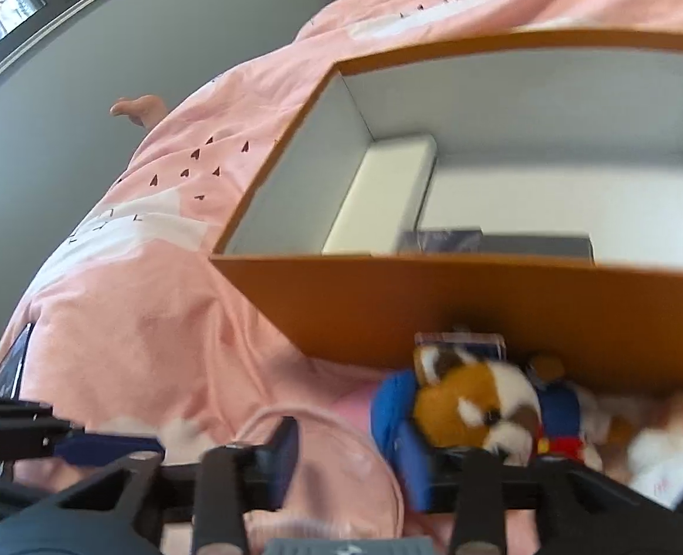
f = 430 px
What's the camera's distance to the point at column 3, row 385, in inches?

10.5

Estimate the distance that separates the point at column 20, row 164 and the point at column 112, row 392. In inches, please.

47.5

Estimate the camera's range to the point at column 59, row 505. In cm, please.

6.1

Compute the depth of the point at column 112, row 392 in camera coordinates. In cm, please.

24.1

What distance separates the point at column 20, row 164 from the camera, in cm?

102.7

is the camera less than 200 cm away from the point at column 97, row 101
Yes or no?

yes

